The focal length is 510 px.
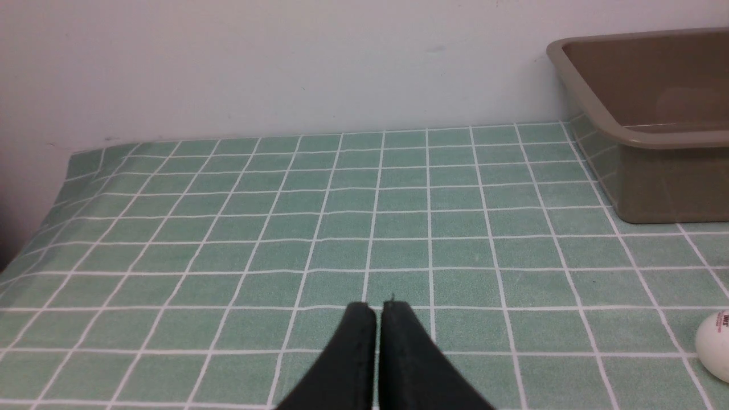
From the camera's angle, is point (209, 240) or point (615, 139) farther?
point (209, 240)

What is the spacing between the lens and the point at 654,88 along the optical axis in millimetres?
501

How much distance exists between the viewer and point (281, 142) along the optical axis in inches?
22.77

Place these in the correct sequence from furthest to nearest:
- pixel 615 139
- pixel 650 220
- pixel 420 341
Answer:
pixel 650 220 > pixel 615 139 > pixel 420 341

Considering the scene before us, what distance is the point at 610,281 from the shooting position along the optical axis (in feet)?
1.169

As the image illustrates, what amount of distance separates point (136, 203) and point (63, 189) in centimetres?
10.4

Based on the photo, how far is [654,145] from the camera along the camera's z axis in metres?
0.336

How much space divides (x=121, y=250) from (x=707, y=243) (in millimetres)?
459

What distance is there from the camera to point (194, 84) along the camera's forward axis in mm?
565

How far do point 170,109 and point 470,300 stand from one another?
41.4cm

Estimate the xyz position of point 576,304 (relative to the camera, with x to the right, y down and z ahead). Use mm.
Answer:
(138, 62, 340)

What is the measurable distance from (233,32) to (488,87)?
271 mm

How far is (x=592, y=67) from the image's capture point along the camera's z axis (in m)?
0.498

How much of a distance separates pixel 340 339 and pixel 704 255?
14.51 inches

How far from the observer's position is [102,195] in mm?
513

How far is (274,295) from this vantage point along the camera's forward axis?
0.372 meters

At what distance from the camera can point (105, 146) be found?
0.617 m

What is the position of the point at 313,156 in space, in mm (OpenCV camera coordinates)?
(-57, -58, 547)

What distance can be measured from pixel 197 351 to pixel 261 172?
0.234 metres

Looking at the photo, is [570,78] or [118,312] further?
[570,78]

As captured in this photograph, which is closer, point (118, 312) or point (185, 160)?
point (118, 312)

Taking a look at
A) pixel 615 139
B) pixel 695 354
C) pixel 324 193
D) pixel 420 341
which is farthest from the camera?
pixel 324 193

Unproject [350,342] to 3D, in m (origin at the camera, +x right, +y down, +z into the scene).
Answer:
(-0.003, 0.024, 0.094)
